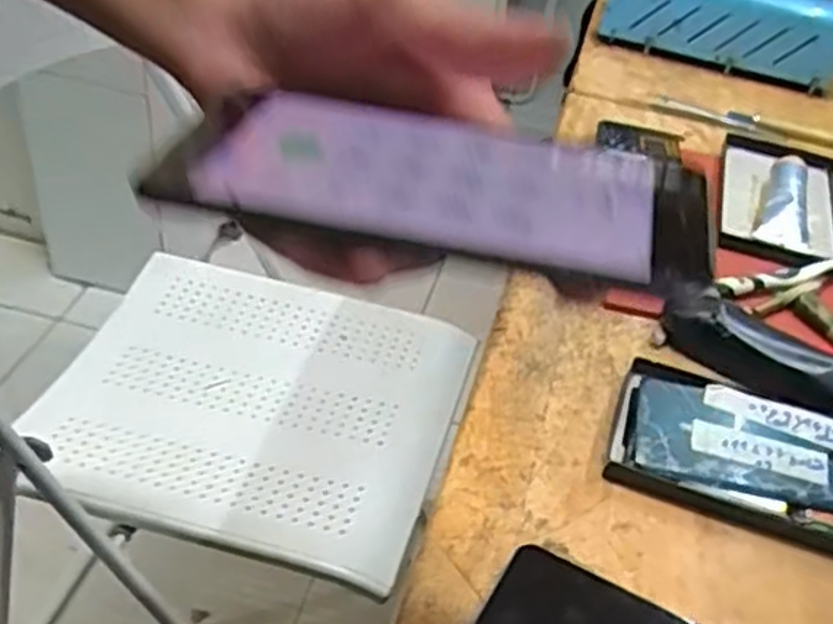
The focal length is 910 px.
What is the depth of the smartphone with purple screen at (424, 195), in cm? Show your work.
Edges: (155, 155), (714, 242)
Real span ≈ 15.8 cm
Span in the image = √((714 - 155)² + (242 - 155)²) = 566 px
Distance from the camera = focal length · real span / span in the image = 910 · 15.8 / 566 = 25.4 cm
